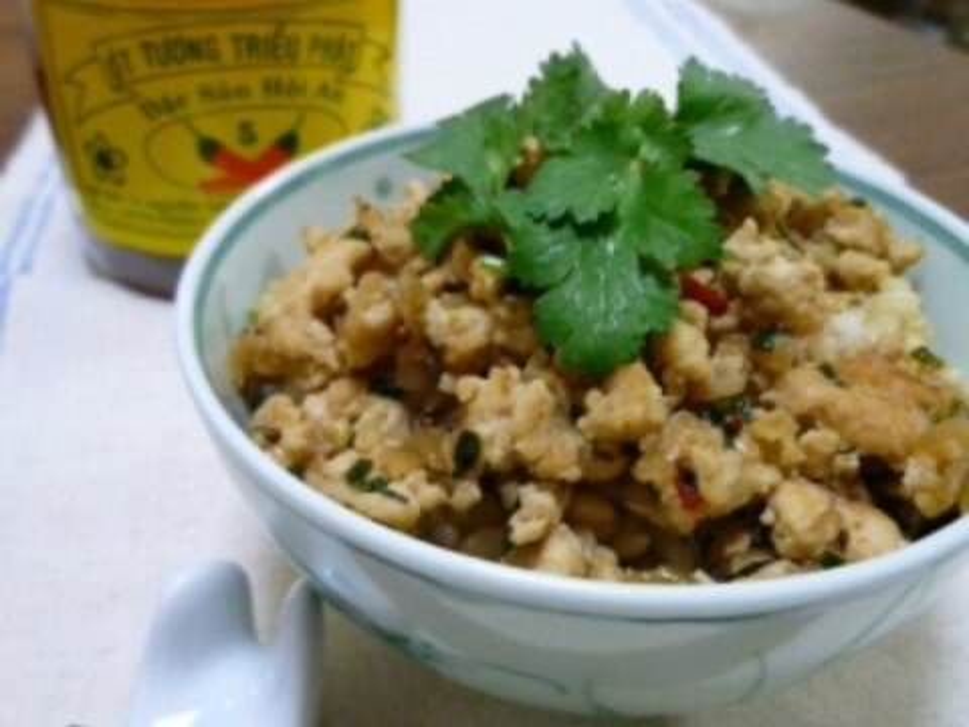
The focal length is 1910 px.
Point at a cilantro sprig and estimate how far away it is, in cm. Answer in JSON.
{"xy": [606, 192], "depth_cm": 28.8}
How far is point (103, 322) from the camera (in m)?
0.384
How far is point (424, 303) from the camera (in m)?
0.288
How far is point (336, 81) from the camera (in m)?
0.375
